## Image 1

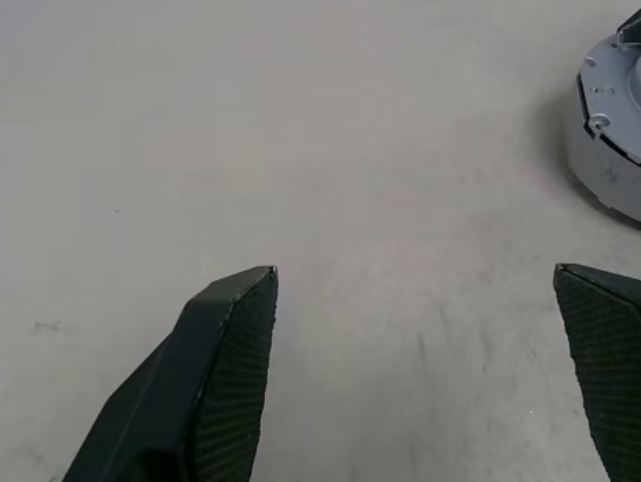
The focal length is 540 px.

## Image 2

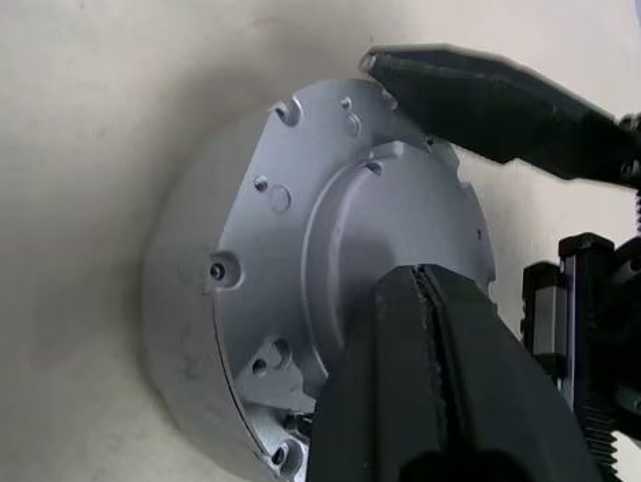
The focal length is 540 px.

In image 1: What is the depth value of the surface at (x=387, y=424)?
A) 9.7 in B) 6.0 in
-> B
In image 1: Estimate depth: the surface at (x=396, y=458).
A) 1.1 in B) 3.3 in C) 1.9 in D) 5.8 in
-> D
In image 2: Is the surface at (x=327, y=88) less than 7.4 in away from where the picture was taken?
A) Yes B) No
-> A
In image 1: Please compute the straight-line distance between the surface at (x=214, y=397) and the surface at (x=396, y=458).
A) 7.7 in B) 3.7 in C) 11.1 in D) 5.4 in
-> B
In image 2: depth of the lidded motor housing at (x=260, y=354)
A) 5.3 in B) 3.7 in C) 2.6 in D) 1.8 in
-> B
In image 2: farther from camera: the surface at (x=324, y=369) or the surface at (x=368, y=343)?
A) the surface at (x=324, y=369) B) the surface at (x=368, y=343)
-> A
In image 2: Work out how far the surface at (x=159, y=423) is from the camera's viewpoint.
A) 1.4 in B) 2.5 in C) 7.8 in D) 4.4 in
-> D
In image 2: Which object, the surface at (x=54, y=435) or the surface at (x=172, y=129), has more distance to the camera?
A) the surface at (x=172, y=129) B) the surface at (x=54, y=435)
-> A
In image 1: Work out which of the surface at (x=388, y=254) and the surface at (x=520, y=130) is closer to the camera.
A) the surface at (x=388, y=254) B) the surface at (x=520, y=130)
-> A
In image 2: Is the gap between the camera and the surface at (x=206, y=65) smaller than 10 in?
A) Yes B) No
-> A
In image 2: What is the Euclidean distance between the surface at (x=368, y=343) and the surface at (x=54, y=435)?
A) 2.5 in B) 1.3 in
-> A
